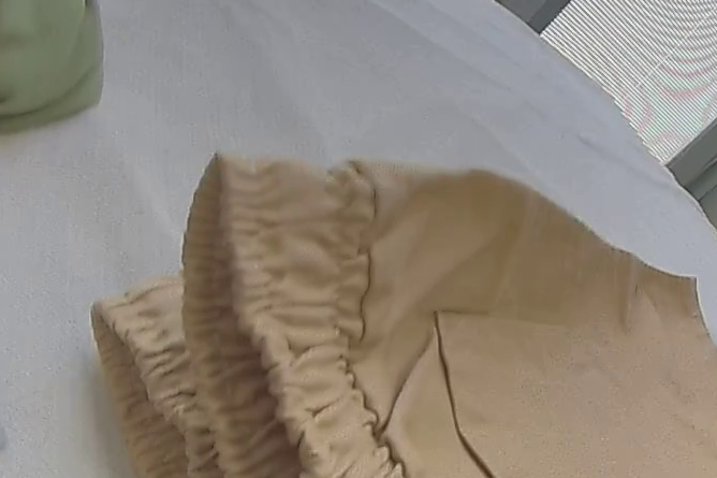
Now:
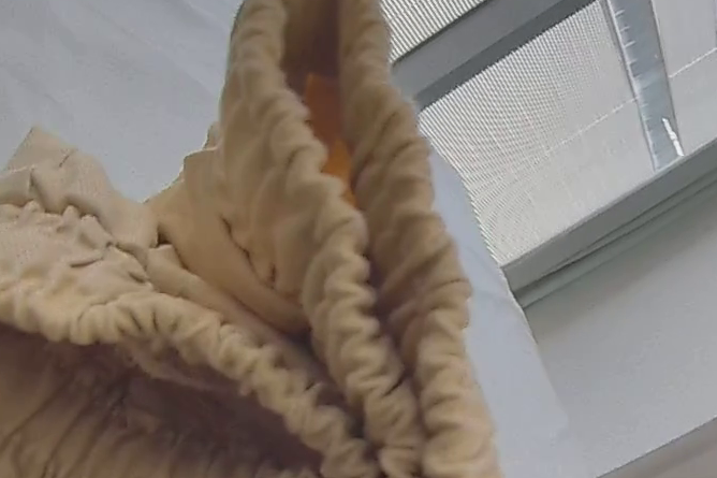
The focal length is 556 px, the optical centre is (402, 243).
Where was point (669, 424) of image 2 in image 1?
out of view
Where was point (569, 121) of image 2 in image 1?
[687, 14]
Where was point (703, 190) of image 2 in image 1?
out of view
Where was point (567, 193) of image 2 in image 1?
[701, 90]
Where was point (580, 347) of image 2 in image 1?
out of view
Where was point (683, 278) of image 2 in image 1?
out of view
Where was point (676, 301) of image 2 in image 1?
out of view
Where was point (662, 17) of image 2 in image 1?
out of view
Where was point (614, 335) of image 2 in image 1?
out of view
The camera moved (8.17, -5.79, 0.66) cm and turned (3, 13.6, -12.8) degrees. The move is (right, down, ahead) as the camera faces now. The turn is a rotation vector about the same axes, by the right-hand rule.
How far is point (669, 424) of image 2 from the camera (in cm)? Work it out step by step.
In image 1: out of view, so can't triangulate
Depth by eye ≈ 184.9 cm
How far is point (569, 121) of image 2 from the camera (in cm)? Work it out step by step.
In image 1: (687, 14)
Lens distortion: too large to triangulate
Depth by eye ≈ 175.1 cm
